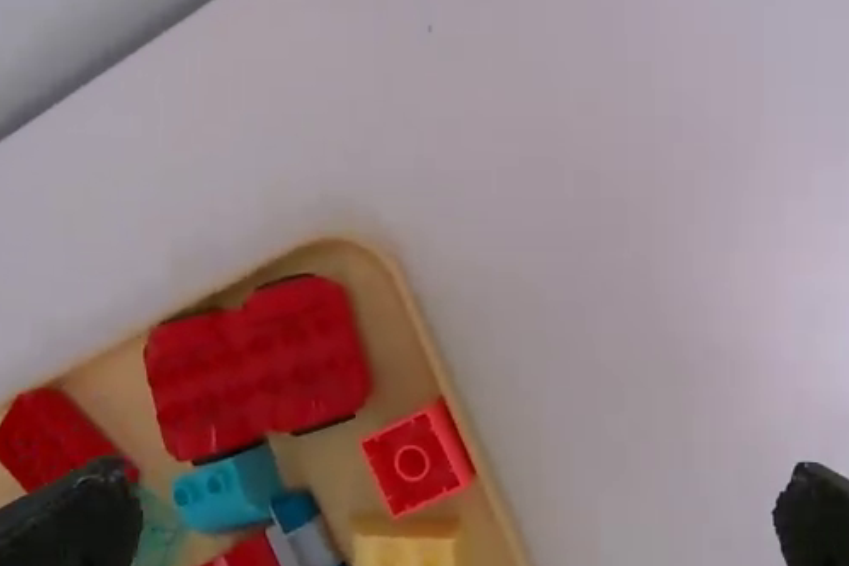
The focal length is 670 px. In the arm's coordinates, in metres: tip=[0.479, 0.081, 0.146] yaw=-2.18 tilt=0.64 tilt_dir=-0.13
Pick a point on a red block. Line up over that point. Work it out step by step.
Red block: at (46, 437)
Where the gripper would land: (597, 388)
Error right in the picture ≈ -0.239 m
Error up in the picture ≈ -0.024 m
Picture right, in the arm's axes = (cos(yaw), sin(yaw)) = (cos(-2.18), sin(-2.18)) = (-0.572, -0.820)
Picture up, in the arm's axes = (-sin(yaw), cos(yaw)) = (0.820, -0.572)
Move = error right · picture right + error up · picture up = -0.239 · (-0.572, -0.820) + (-0.024) · (0.820, -0.572) = (0.117, 0.210) m
New position = tip + move = (0.479, 0.081) + (0.117, 0.210) = (0.596, 0.291) m
Length of the move = √(0.117² + 0.210²) = 0.240 m
Lined up before the move (within 0.02 m)? 0.240 ≥ 0.02, so no
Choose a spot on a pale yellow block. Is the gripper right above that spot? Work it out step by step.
Pale yellow block: at (405, 558)
Where the gripper would land: (597, 388)
Error right in the picture ≈ -0.071 m
Error up in the picture ≈ -0.063 m
Picture right, in the arm's axes = (cos(yaw), sin(yaw)) = (cos(-2.18), sin(-2.18)) = (-0.572, -0.820)
Picture up, in the arm's axes = (-sin(yaw), cos(yaw)) = (0.820, -0.572)
Move = error right · picture right + error up · picture up = -0.071 · (-0.572, -0.820) + (-0.063) · (0.820, -0.572) = (-0.011, 0.094) m
New position = tip + move = (0.479, 0.081) + (-0.011, 0.094) = (0.468, 0.175) m
Length of the move = √((-0.011)² + 0.094²) = 0.095 m
Lined up (within 0.02 m)? 0.095 ≥ 0.02, so no
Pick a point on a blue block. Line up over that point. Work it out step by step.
Blue block: at (227, 493)
Where the gripper would land: (597, 388)
Error right in the picture ≈ -0.141 m
Error up in the picture ≈ -0.041 m
Picture right, in the arm's axes = (cos(yaw), sin(yaw)) = (cos(-2.18), sin(-2.18)) = (-0.572, -0.820)
Picture up, in the arm's axes = (-sin(yaw), cos(yaw)) = (0.820, -0.572)
Move = error right · picture right + error up · picture up = -0.141 · (-0.572, -0.820) + (-0.041) · (0.820, -0.572) = (0.047, 0.139) m
New position = tip + move = (0.479, 0.081) + (0.047, 0.139) = (0.526, 0.220) m
Length of the move = √(0.047² + 0.139²) = 0.147 m
Lined up before the move (within 0.02 m)? 0.147 ≥ 0.02, so no
